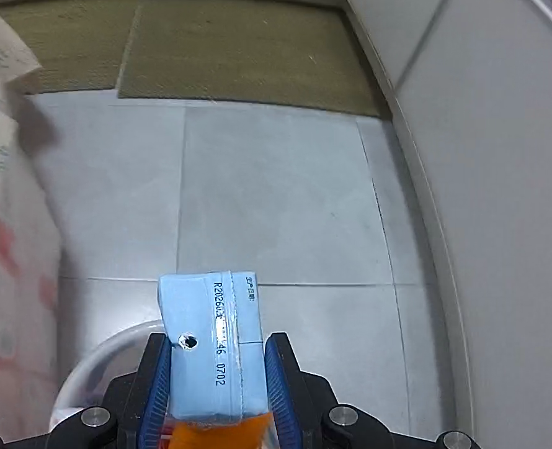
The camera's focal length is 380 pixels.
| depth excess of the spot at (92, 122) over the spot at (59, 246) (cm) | 13.4 |
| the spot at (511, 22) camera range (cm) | 31.0 |
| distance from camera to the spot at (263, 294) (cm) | 46.4 |
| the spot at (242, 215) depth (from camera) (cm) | 50.9 |
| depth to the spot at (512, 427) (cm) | 29.3 |
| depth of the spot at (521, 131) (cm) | 32.3 |
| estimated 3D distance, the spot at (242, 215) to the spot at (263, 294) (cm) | 11.0 |
